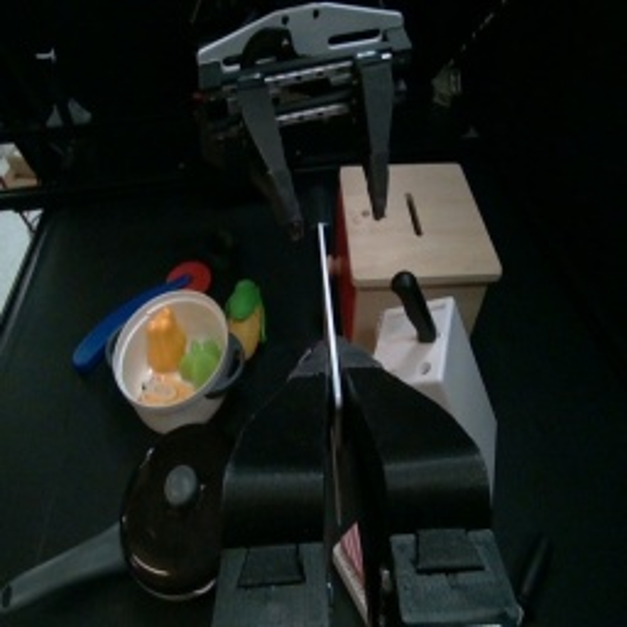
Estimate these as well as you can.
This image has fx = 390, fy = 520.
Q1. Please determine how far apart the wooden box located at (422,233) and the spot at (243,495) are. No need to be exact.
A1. Looks like 40 centimetres.

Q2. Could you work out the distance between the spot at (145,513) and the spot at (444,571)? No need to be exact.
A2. About 33 centimetres apart.

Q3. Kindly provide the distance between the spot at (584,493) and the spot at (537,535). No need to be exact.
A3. It comes to 7 centimetres.

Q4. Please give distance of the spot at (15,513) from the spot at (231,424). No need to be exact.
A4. Best guess: 23 centimetres.

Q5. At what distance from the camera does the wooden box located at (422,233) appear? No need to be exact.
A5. Roughly 44 centimetres.

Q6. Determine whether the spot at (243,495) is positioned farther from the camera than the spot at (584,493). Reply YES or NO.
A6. NO

